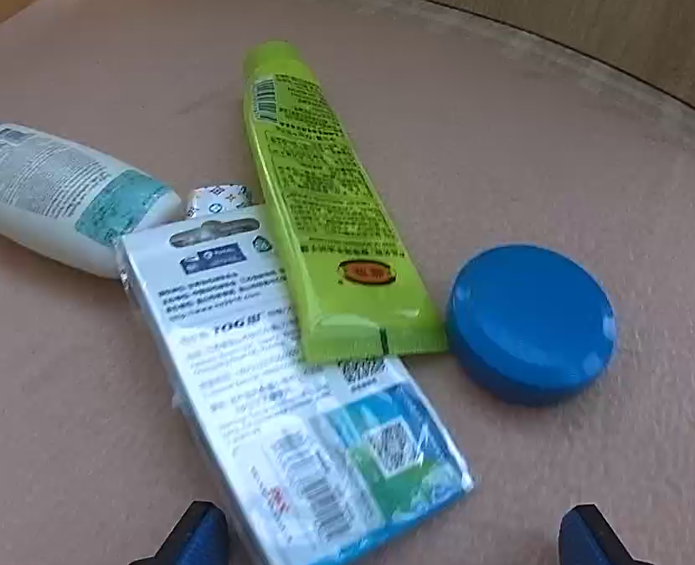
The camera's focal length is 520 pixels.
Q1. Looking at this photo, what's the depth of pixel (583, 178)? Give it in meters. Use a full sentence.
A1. Looking through the camera, pixel (583, 178) is about 0.192 m away.

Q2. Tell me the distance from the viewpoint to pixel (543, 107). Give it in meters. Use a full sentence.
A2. Relative to the camera, pixel (543, 107) sits at a depth of 0.226 m.

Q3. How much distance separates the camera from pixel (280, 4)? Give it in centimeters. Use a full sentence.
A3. Pixel (280, 4) is at a depth of 30.6 cm.

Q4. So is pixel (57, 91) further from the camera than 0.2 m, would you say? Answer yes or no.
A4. yes

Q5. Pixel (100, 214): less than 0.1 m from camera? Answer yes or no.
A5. no

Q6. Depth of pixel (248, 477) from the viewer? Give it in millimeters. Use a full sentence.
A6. From the lens, pixel (248, 477) is about 104 mm away.

